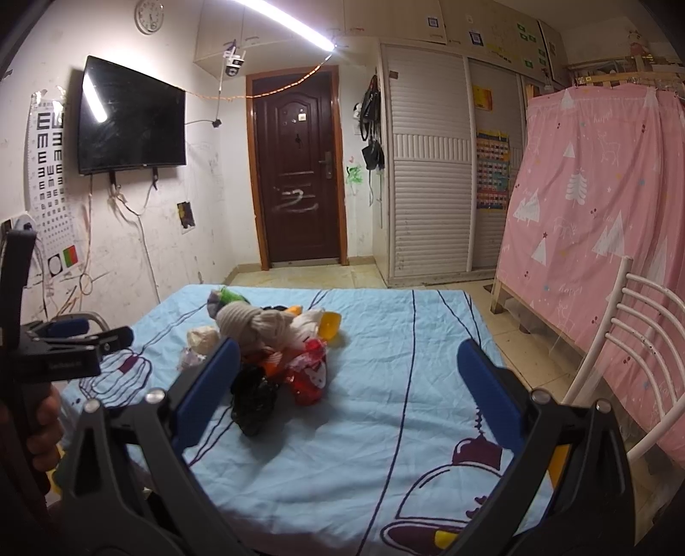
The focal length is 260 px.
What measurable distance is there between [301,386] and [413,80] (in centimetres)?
213.8

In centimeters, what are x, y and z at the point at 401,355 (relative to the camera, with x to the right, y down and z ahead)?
(6.6, 10.5, 30.5)

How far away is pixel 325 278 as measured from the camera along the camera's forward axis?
7.888 feet

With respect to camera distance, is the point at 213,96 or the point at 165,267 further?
the point at 213,96

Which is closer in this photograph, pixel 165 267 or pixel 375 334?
pixel 375 334

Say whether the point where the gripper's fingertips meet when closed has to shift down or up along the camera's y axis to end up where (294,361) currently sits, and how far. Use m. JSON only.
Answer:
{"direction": "down", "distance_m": 0.051}

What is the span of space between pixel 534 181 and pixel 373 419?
1635mm

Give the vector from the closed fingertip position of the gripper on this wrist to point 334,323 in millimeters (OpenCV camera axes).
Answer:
(-17, 34, 212)

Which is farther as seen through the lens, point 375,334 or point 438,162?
point 438,162

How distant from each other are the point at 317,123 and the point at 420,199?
1.253m

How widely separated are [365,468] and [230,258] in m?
2.629

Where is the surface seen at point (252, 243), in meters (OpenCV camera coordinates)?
(-0.971, -0.268, 2.581)

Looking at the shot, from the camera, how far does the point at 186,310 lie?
41.4 cm

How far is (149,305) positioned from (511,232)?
86.65 inches

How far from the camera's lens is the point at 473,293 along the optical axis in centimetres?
197.0

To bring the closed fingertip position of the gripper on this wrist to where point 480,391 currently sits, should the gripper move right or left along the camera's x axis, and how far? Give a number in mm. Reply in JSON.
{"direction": "right", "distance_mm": 51}

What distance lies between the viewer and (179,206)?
152.1cm

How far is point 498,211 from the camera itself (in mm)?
2038

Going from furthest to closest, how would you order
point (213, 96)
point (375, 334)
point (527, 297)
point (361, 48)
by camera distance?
1. point (213, 96)
2. point (361, 48)
3. point (527, 297)
4. point (375, 334)

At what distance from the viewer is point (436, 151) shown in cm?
179.8

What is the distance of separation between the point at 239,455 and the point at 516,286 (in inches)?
65.72

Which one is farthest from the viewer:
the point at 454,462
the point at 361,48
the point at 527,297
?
the point at 361,48

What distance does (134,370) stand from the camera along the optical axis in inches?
9.97

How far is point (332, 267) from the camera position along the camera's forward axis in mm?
2647

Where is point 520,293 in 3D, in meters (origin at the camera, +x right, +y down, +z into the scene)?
(1.055, 0.143, 1.348)

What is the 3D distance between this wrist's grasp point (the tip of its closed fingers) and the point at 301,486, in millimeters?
137

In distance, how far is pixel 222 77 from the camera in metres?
1.440
